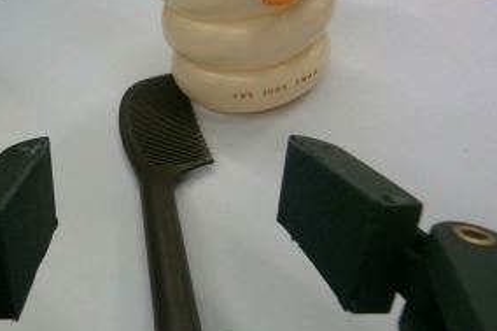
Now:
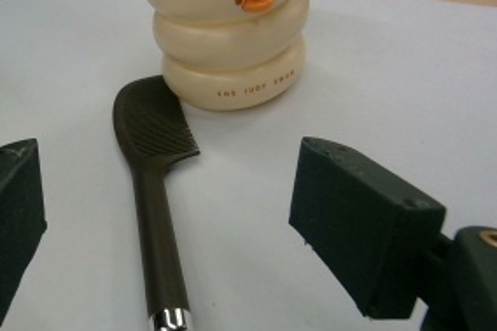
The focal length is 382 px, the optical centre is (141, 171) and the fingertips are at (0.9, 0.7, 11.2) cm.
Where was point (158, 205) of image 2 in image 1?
[168, 222]
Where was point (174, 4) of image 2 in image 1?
out of view
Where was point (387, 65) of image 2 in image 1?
[420, 62]
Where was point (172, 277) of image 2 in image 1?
[184, 310]
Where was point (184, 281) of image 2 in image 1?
[198, 311]
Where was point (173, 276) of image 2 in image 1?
[186, 309]
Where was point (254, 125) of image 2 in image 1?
[274, 129]
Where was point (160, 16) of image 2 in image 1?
[169, 10]
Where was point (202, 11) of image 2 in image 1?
[216, 4]
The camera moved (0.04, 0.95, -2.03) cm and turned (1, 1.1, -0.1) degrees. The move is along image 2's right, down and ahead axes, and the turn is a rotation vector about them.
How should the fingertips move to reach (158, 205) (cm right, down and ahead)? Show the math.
In image 1: (168, 222)
Lens distortion: small
Corrected for the turn = (168, 222) rotated by (-1, -1.1, 0.1) degrees = (161, 229)
Parallax in y = 229 - 205 = 24 px
Pixels from centre = 229 - 171 = 58 px
Depth = (focal length * move down - pixels from centre * move ahead) / parallax = (382 * 0.95 - 58 * (-2.03)) / 24 = (362.9 - (-117.74)) / 24 = 480.64 / 24 = 20.0 cm
Right of the camera = (x - centre x) * depth / focal length = (158 - 141) * 20.0 / 382 = 0.9 cm
Down from the camera = (y - centre y) * depth / focal length = (205 - 171) * 20.0 / 382 = 1.8 cm
Offset = (right, down, depth) - fingertips = (0.9, 1.8, 20.0) - (0.9, 0.7, 11.2) = (0.0, 1.1, 8.8) cm
Would closing now pinch that exact spot? no
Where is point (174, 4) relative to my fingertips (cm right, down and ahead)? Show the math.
In image 1: out of view, so can't triangulate
Depth by eye ~ 21.8 cm
Right of the camera = (x - centre x) * depth / focal length = (174 - 141) * 21.8 / 382 = 1.9 cm
Down from the camera = (y - centre y) * depth / focal length = (4 - 171) * 21.8 / 382 = -9.5 cm
Offset = (right, down, depth) - fingertips = (1.9, -9.5, 21.8) - (0.9, 0.7, 11.2) = (1.0, -10.2, 10.6) cm
Would closing now pinch that exact spot? no
